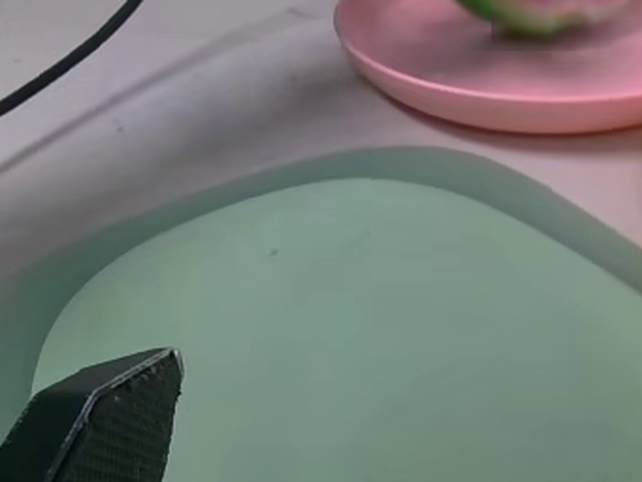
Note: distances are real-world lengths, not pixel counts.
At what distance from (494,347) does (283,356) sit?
59mm

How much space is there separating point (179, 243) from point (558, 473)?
0.483ft

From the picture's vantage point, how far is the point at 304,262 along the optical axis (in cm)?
24.2

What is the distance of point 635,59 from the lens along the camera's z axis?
1.085ft

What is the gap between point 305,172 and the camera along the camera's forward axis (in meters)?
0.292

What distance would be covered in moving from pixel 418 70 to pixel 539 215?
0.125 metres

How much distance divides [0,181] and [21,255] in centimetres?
6.2

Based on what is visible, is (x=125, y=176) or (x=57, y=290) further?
(x=125, y=176)

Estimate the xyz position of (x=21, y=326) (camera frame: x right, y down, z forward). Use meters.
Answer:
(-0.092, 0.027, 0.232)

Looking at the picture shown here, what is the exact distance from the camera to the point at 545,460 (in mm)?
170

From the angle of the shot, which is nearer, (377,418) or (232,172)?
(377,418)

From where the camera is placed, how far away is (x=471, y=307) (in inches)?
8.52

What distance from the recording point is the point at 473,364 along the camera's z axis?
0.651 feet

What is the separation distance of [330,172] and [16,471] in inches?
9.07

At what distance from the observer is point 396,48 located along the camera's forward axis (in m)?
0.370

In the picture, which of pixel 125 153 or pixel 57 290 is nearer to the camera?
pixel 57 290

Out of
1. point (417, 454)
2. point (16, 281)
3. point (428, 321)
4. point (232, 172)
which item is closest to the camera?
point (417, 454)

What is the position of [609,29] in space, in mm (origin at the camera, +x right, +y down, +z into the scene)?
(138, -101, 359)

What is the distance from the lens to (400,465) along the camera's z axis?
0.174 meters

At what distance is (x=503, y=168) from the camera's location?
10.96 inches

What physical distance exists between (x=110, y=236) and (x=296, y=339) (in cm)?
9.3

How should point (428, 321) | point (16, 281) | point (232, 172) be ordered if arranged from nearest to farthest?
1. point (428, 321)
2. point (16, 281)
3. point (232, 172)

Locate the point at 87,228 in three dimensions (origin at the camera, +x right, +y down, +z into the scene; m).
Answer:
(-0.085, -0.004, 0.279)
